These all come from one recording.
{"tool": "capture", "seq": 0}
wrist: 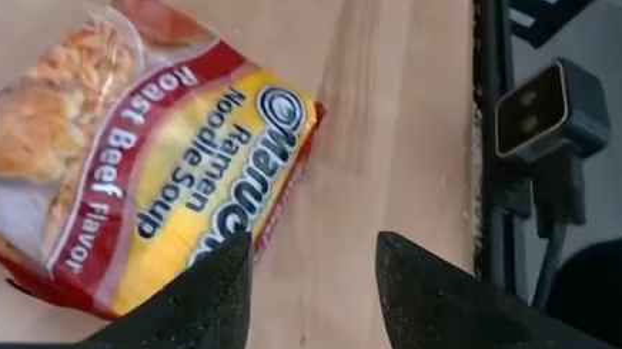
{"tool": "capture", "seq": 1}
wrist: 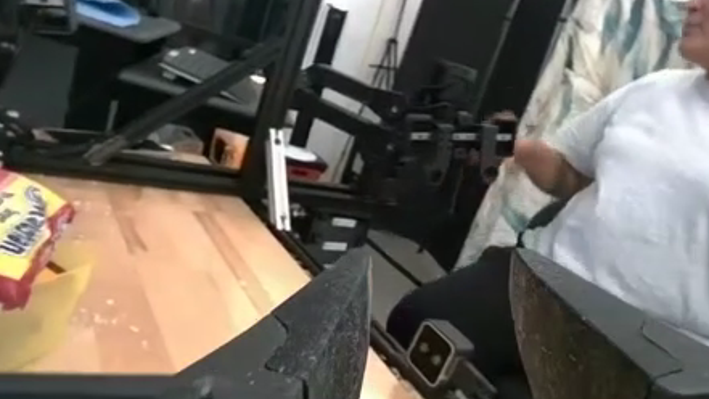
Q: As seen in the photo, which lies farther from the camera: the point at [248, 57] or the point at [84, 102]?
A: The point at [84, 102].
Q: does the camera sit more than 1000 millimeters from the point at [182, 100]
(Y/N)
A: N.
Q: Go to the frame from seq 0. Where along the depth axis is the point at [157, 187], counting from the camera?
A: About 157 millimeters.
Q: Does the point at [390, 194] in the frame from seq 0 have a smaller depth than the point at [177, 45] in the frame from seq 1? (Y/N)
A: Y.
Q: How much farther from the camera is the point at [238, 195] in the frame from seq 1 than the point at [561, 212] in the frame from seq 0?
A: 561 millimeters.
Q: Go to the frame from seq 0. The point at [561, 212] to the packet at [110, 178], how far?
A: About 202 millimeters.
